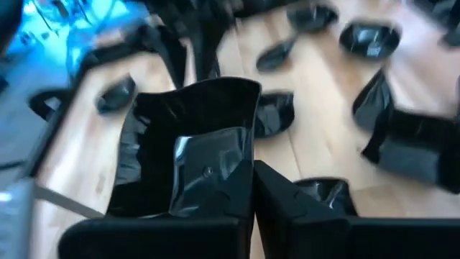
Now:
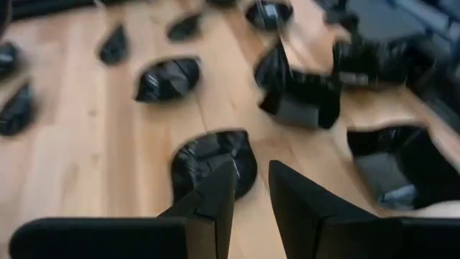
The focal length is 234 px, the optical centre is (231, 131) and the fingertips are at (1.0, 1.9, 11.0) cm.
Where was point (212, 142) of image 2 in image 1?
[309, 190]
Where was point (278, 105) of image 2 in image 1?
[381, 151]
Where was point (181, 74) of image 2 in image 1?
[275, 113]
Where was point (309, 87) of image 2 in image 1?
[423, 134]
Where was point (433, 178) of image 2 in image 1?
out of view
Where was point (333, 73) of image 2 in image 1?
[457, 115]
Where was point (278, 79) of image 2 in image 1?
[383, 121]
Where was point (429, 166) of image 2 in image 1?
out of view
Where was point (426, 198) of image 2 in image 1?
out of view
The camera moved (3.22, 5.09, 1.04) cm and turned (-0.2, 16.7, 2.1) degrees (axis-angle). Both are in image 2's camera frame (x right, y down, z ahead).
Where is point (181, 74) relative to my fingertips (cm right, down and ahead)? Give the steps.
In image 1: (275, 113)
Lens distortion: small
With the camera's turn undone = (275, 113) rotated by (0.2, -16.7, -2.1) degrees = (206, 112)
Parallax in y = 112 - 74 = 38 px
Pixels from centre = 112 - 131 = -19 px
Depth = (focal length × move down - pixels from centre × move ahead) / parallax = (234 × 5.09 - (-19) × 1.04) / 38 = (1191.06 - (-19.76)) / 38 = 1210.82 / 38 = 31.9 cm
Right of the camera = (x - centre x) × depth / focal length = (181 - 231) × 31.9 / 234 = -6.8 cm
Down from the camera = (y - centre y) × depth / focal length = (74 - 131) × 31.9 / 234 = -7.8 cm
Offset = (right, down, depth) - fingertips = (-6.8, -7.8, 31.9) - (1.0, 1.9, 11.0) = (-7.8, -9.7, 20.9) cm
Would the fingertips close on that exact spot? no
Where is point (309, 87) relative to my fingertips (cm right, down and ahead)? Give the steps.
In image 1: (423, 134)
Lens distortion: small
With the camera's turn undone = (423, 134) rotated by (0.2, -16.7, -2.1) degrees = (329, 128)
Parallax in y = 128 - 87 = 41 px
Pixels from centre = 128 - 131 = -3 px
Depth = (focal length × move down - pixels from centre × move ahead) / parallax = (234 × 5.09 - (-3) × 1.04) / 41 = (1191.06 - (-3.12)) / 41 = 1194.18 / 41 = 29.1 cm
Right of the camera = (x - centre x) × depth / focal length = (309 - 231) × 29.1 / 234 = 9.7 cm
Down from the camera = (y - centre y) × depth / focal length = (87 - 131) × 29.1 / 234 = -5.5 cm
Offset = (right, down, depth) - fingertips = (9.7, -5.5, 29.1) - (1.0, 1.9, 11.0) = (8.7, -7.4, 18.1) cm
Would the fingertips close on that exact spot? no
